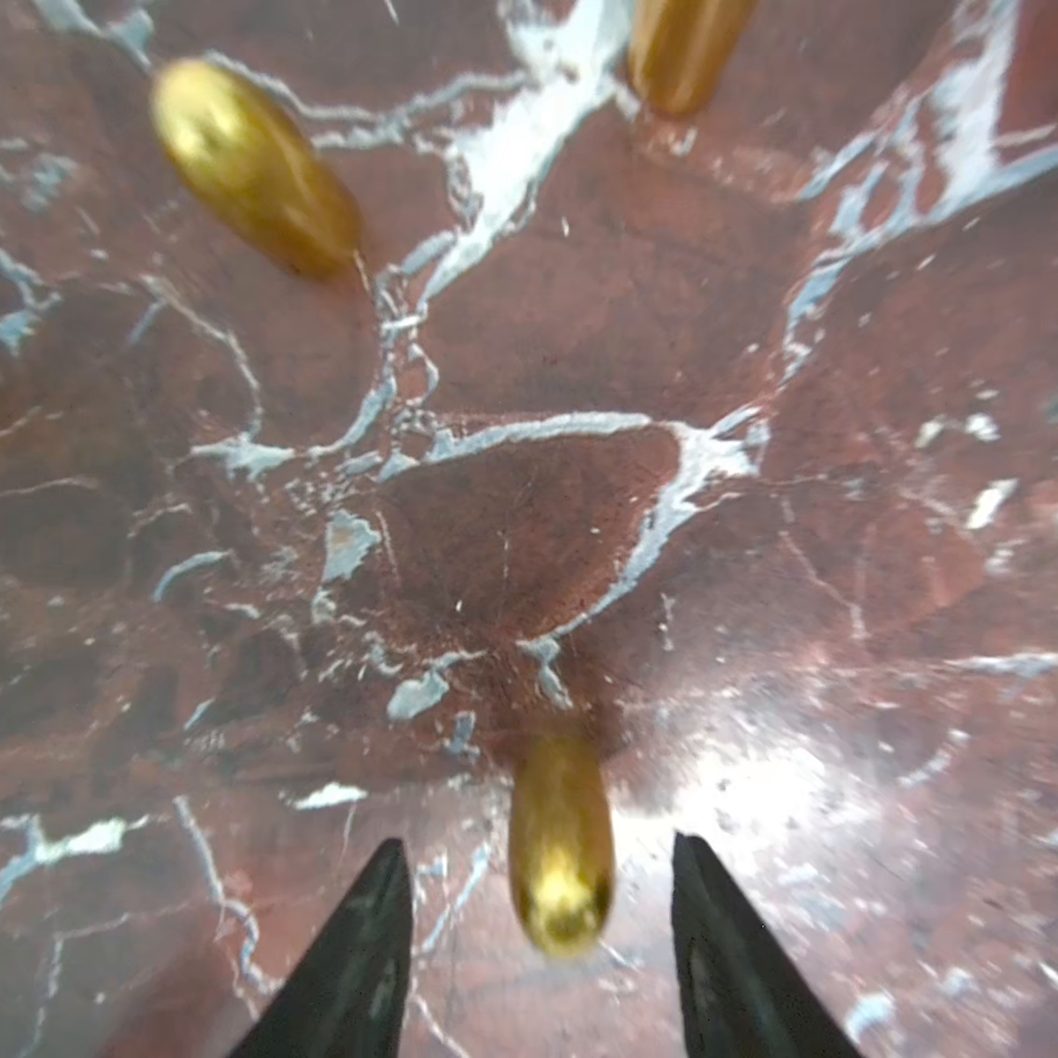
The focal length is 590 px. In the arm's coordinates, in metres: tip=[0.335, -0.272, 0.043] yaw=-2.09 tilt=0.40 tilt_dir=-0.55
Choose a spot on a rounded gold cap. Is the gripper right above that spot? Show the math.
Rounded gold cap: pixel (561, 852)
Spot straight below the gripper: (541, 861)
Gap right in the image ≈ 0.002 m
Gap up in the image ≈ 0.004 m
Image right, in the arm's axes = (cos(yaw), sin(yaw)) = (cos(-2.09), sin(-2.09)) = (-0.496, -0.868)
Image up, in the arm's axes = (-sin(yaw), cos(yaw)) = (0.868, -0.496)
Move = gap right × image right + gap up × image up = 0.002 × (-0.496, -0.868) + 0.004 × (0.868, -0.496) = (0.002, -0.004) m
New position = tip + move = (0.335, -0.272) + (0.002, -0.004) = (0.337, -0.276) m
Length of the move = √(0.002² + (-0.004)²) = 0.004 m
Lined up (within 0.02 m)? 0.004 < 0.02, so yes
